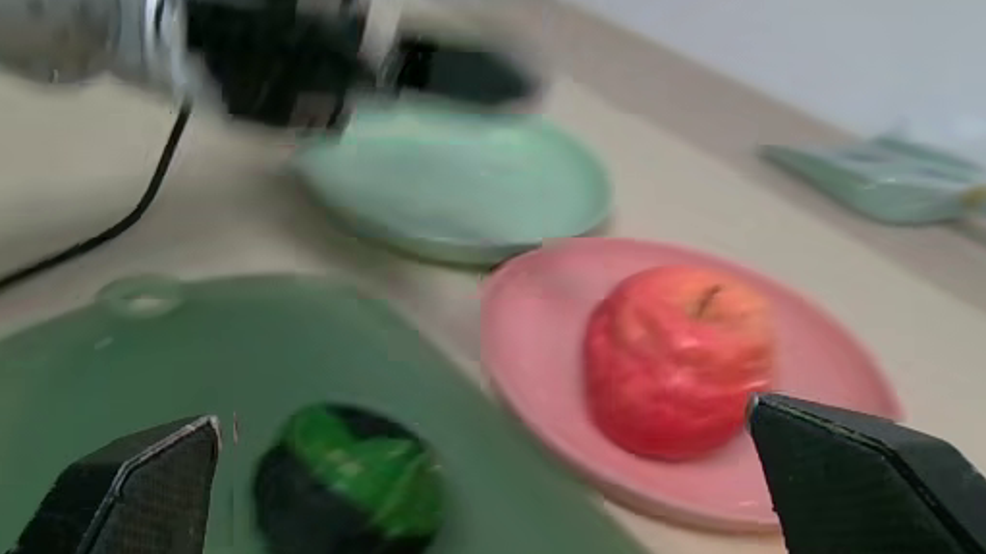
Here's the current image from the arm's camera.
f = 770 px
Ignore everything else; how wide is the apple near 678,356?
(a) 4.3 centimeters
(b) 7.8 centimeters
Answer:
b
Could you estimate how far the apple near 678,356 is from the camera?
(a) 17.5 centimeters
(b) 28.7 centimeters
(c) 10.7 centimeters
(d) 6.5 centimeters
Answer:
b
